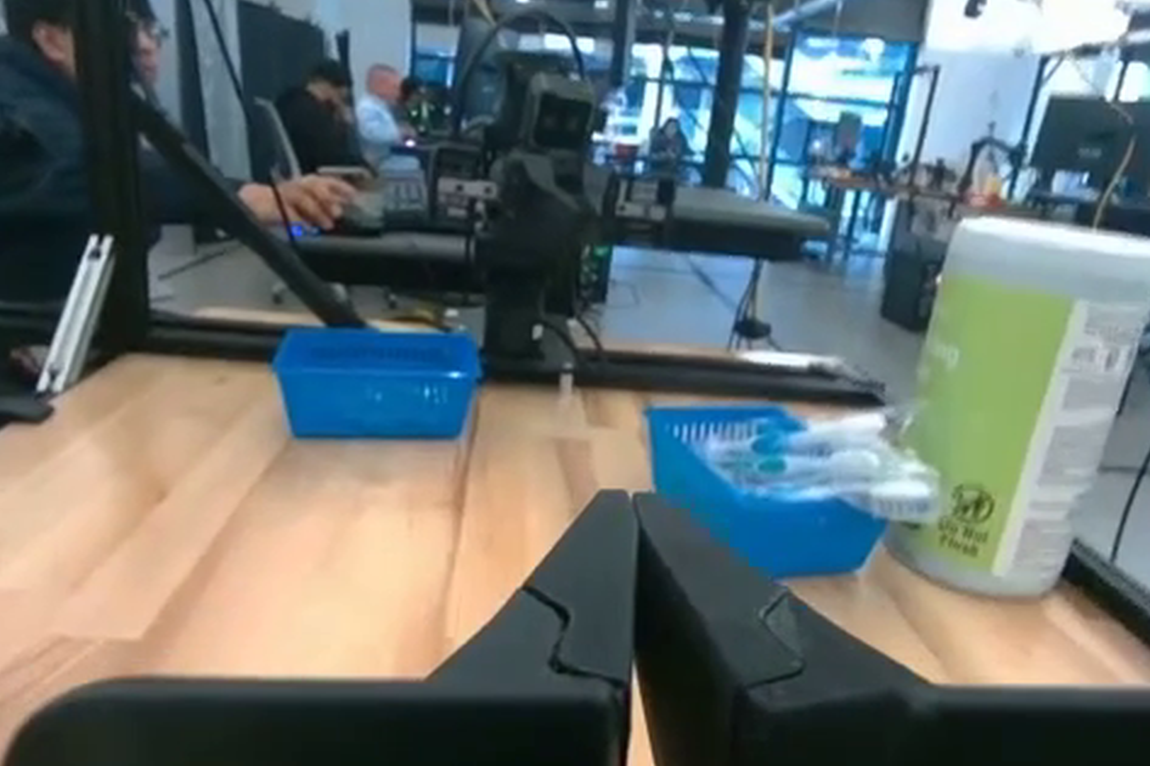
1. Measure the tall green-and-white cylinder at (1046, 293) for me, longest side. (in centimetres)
around 21.2 cm
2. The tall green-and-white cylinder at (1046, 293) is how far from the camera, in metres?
around 0.413 m
